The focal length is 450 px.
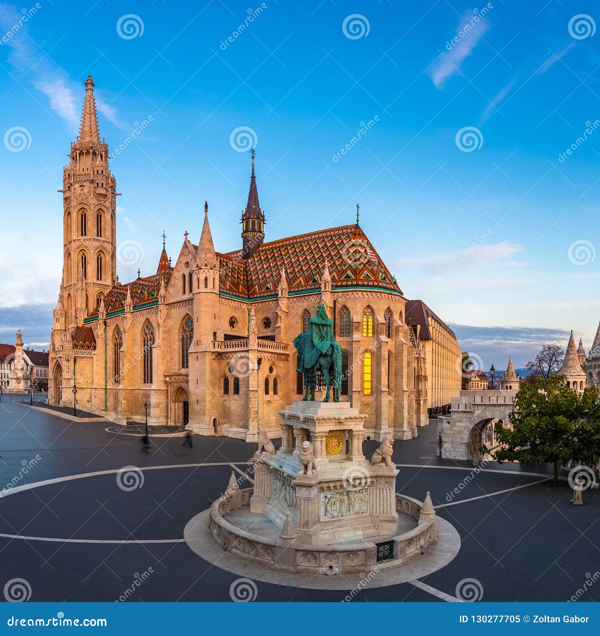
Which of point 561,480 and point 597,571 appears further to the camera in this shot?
point 561,480

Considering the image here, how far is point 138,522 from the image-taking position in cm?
1436

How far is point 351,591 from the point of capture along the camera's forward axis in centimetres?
988

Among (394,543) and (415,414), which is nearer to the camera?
(394,543)

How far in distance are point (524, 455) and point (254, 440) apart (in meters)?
18.3

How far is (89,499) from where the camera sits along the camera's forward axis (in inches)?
669

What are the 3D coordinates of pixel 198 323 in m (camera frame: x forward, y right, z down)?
(36.81, -8.25, 0.41)

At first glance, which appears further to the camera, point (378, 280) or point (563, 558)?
point (378, 280)

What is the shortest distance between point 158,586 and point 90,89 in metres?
66.0

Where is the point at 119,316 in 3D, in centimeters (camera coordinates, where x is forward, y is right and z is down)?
(4819, -1926, -14)

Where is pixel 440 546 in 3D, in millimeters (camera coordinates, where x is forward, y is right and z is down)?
(12523, 3881, 6330)

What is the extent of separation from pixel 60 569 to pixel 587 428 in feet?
66.4

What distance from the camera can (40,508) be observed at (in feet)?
51.7

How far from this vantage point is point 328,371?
46.0 ft

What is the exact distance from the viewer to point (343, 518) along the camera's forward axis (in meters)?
12.5

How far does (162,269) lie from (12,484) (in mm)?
34738

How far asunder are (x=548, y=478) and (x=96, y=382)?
146 ft

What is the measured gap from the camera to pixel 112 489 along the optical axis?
1855 cm

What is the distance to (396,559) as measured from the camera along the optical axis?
443 inches

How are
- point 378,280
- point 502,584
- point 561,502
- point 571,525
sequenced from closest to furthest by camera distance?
point 502,584, point 571,525, point 561,502, point 378,280

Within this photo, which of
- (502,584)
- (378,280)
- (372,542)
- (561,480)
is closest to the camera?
(502,584)

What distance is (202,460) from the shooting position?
25516 mm

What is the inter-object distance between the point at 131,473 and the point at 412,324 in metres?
43.5
